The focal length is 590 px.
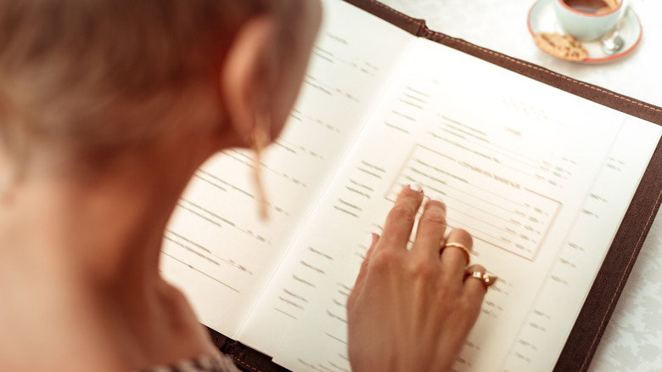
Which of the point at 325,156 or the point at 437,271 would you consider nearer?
the point at 437,271

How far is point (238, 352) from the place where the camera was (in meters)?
0.54

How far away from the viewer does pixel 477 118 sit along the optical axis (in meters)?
0.64

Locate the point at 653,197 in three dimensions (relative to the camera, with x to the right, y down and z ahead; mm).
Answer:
(313, 11, 572)

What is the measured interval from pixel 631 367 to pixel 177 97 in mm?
465

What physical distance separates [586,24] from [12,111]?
1.96ft

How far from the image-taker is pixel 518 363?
508 mm

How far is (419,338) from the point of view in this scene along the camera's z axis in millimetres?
490

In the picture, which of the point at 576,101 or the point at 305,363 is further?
the point at 576,101

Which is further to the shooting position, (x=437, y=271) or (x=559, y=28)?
(x=559, y=28)

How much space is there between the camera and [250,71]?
0.92 ft

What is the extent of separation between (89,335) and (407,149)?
393 millimetres

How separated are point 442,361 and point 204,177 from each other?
12.3 inches

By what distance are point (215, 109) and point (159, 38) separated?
61 mm

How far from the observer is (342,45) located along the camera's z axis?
69 centimetres

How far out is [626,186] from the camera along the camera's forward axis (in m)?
0.58

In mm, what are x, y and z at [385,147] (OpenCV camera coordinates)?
(58, -41, 624)

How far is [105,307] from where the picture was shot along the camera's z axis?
1.05 ft

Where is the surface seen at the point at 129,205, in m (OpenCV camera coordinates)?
(-0.11, 0.01, 0.33)

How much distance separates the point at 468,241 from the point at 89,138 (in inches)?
14.5

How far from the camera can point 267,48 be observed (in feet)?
0.93
